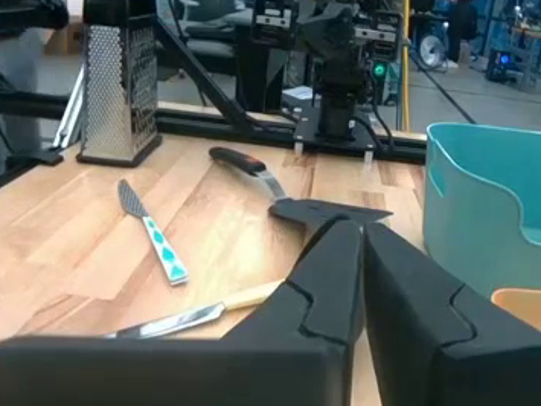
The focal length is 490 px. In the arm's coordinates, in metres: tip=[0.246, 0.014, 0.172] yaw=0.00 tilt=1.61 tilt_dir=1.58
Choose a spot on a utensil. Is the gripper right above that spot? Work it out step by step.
Utensil: pixel (176, 270)
Spot straight below the gripper: below the picture
Gap right in the picture ≈ -0.109 m
Gap up in the picture ≈ 0.262 m
Picture right, in the arm's axes = (cos(yaw), sin(yaw)) = (cos(0.00), sin(0.00)) = (1.000, 0.000)
Picture up, in the arm's axes = (-sin(yaw), cos(yaw)) = (0.000, 1.000)
Move = gap right × picture right + gap up × picture up = -0.109 × (1.000, 0.000) + 0.262 × (0.000, 1.000) = (-0.109, 0.262) m
New position = tip + move = (0.246, 0.014) + (-0.109, 0.262) = (0.137, 0.276) m
Distance to move = √((-0.109)² + 0.262²) = 0.284 m
Lined up (within 0.02 m)? 0.284 ≥ 0.02, so no
